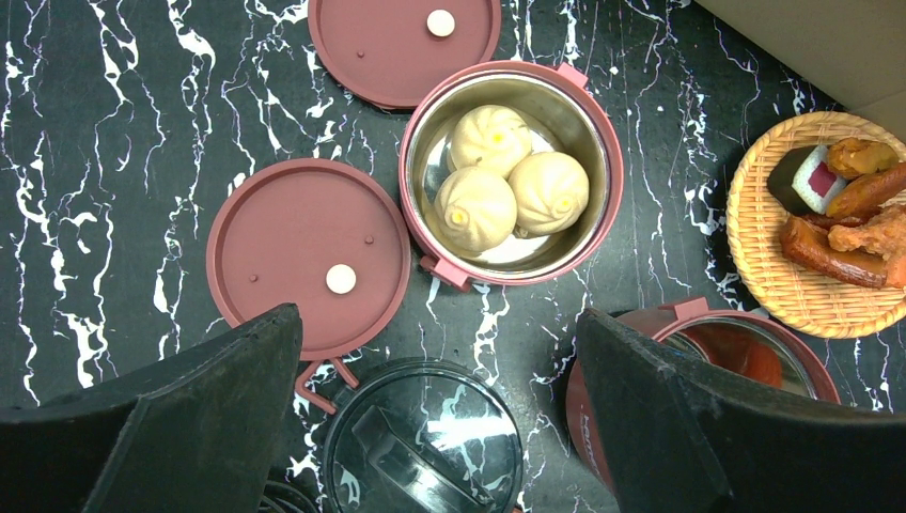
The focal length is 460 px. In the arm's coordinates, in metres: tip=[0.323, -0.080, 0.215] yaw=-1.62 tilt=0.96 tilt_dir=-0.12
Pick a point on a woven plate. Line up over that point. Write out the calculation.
Woven plate: at (831, 309)
Going straight down, the gripper lands at: (414, 306)
Gap right in the image ≈ 0.327 m
Gap up in the image ≈ -0.004 m
Image right, in the arm's axes = (cos(yaw), sin(yaw)) = (cos(-1.62), sin(-1.62)) = (-0.049, -0.999)
Image up, in the arm's axes = (-sin(yaw), cos(yaw)) = (0.999, -0.049)
Move = gap right * image right + gap up * image up = 0.327 * (-0.049, -0.999) + (-0.004) * (0.999, -0.049) = (-0.020, -0.326) m
New position = tip + move = (0.323, -0.080) + (-0.020, -0.326) = (0.303, -0.406) m
Distance to move = sqrt((-0.020)^2 + (-0.326)^2) = 0.327 m
Lined up already (within 0.02 m)? 0.327 >= 0.02, so no
